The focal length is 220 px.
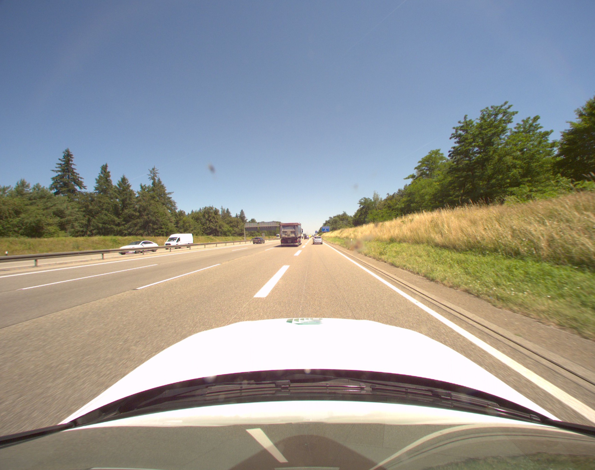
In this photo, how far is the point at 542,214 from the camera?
6946mm

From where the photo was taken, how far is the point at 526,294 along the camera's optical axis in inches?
178

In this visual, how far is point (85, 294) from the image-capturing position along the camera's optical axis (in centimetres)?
607

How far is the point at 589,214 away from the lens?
5.73 meters

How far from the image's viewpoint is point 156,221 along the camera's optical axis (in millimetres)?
72849

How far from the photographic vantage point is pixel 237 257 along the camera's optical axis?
52.8 feet

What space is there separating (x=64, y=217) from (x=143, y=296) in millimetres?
71277

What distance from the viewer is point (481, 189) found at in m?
25.6

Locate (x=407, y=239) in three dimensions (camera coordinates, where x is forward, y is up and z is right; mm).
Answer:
(14427, -369, 6837)

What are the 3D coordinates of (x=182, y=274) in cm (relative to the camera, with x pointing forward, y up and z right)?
(907, -165, -487)

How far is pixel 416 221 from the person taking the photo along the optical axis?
49.9ft

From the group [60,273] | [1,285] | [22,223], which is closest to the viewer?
[1,285]

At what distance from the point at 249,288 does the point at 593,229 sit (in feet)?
27.4

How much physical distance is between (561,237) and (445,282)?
2829 millimetres

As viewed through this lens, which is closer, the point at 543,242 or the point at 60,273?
the point at 543,242

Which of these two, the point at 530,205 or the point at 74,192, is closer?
the point at 530,205

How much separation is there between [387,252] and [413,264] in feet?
14.8

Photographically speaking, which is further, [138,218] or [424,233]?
[138,218]

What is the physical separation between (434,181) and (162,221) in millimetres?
78461

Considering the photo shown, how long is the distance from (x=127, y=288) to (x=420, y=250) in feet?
39.1

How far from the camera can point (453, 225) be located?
10.2 meters

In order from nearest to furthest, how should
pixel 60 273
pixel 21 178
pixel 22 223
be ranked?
pixel 60 273
pixel 22 223
pixel 21 178

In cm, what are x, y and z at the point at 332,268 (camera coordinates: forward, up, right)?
(1028, -160, 143)
